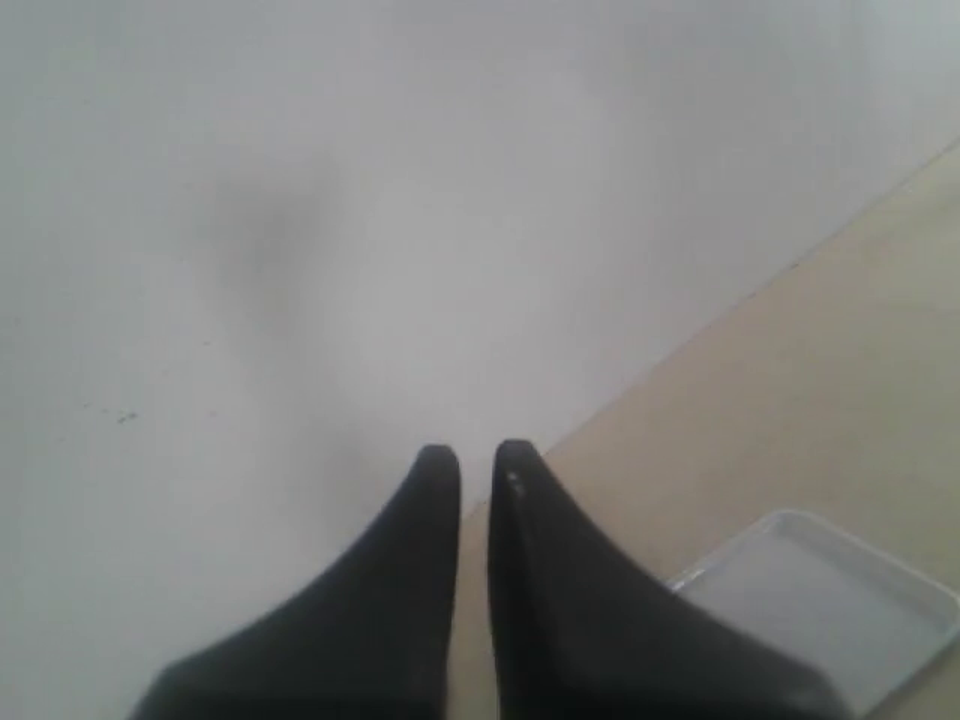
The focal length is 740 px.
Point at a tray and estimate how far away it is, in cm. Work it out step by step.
Location: (840, 602)
Edge pixels: (735, 538), (923, 667)
Span in pixels = sqrt((923 - 735)^2 + (667 - 538)^2) = 228 px
True span: about 18.6 cm
Distance from the camera = focal length * true span / span in pixels = 740 * 18.6 / 228 = 60.4 cm
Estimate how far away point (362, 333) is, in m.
0.766
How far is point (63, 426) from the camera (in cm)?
62.9
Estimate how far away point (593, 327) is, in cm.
93.0
